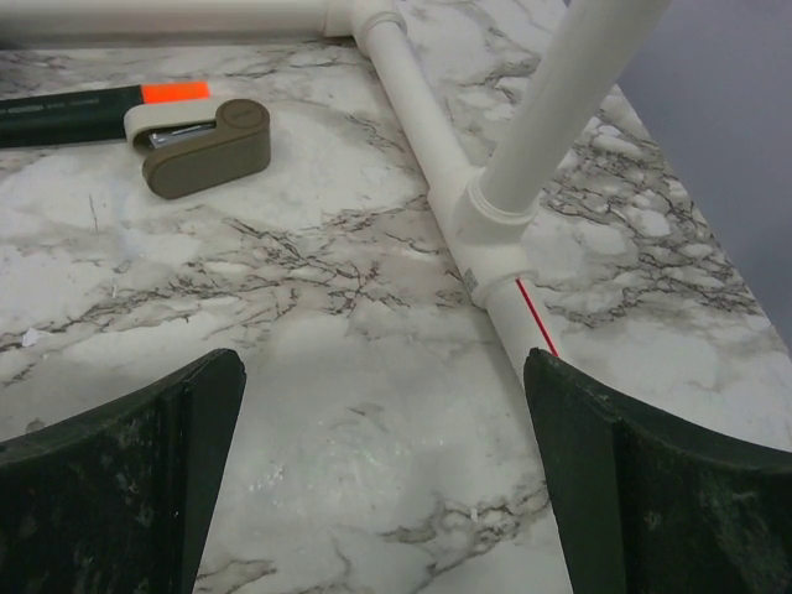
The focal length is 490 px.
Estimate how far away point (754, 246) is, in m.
0.34
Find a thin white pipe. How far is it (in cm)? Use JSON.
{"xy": [600, 34], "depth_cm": 14.1}
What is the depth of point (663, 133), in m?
0.39
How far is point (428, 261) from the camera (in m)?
0.25
